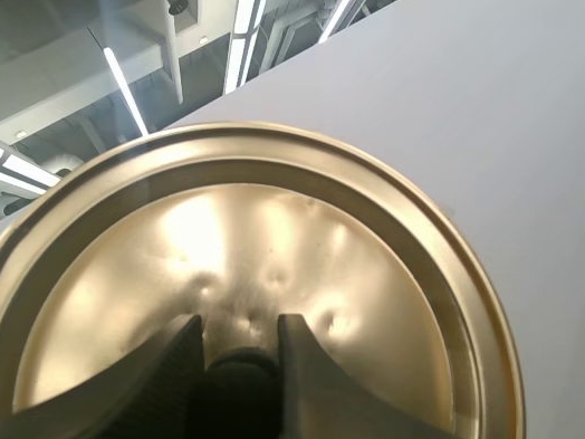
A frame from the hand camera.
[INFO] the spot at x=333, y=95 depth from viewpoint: 9.3 inches
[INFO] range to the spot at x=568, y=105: 10.9 inches
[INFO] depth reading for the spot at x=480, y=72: 10.3 inches
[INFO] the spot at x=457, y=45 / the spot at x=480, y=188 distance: 3.4 inches
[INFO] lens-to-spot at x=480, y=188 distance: 10.2 inches
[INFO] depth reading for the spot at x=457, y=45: 10.2 inches
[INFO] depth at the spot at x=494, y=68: 10.4 inches
